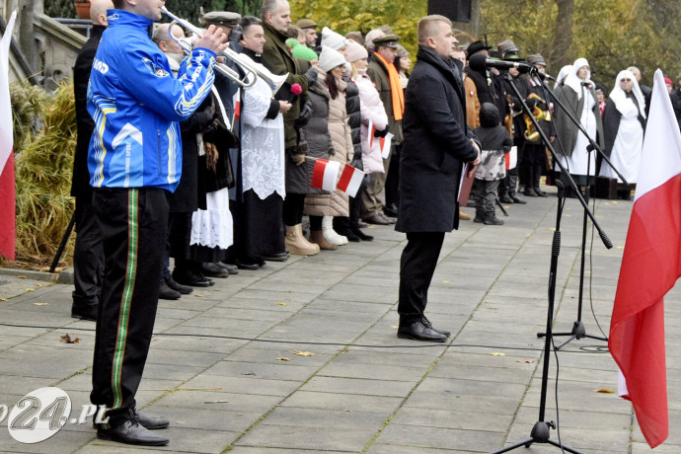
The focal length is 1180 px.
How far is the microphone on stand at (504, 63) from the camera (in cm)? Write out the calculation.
Endpoints: (467, 59), (533, 67)
Real size ≈ 37.0 cm
Size in the image = √((533 - 467)² + (67 - 59)²) = 66 px
Distance = focal length · real size / size in the image = 1180 · 37.0 / 66 = 661.5 cm
